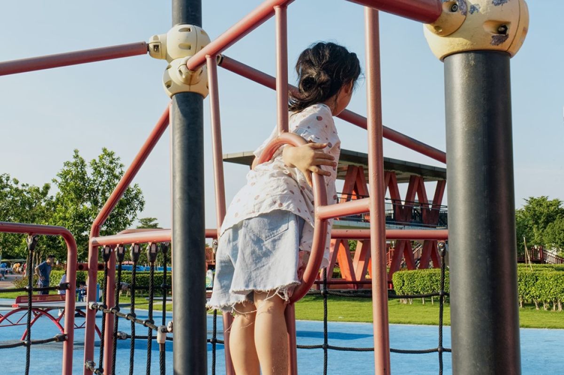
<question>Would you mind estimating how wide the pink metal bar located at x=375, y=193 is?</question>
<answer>0.04 meters</answer>
